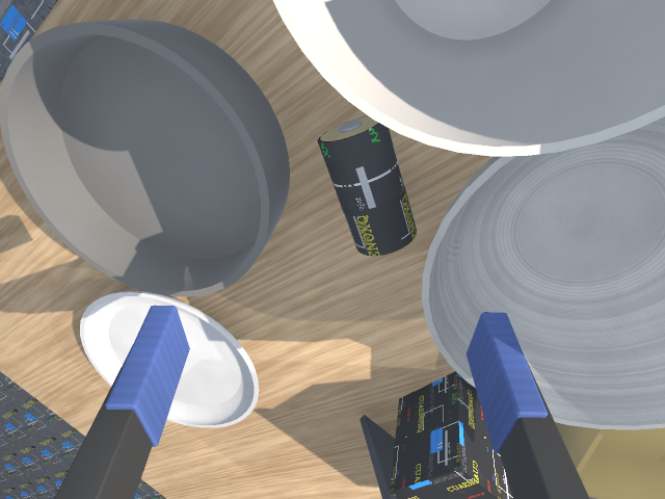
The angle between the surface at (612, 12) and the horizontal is 88 degrees.
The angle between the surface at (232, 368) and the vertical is 90 degrees.
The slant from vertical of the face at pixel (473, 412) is 0 degrees.
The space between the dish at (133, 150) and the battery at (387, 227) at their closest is 0.022 metres.
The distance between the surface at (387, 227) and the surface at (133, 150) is 0.152 metres.
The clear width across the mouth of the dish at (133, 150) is 0.135 metres.
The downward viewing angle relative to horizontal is 55 degrees.
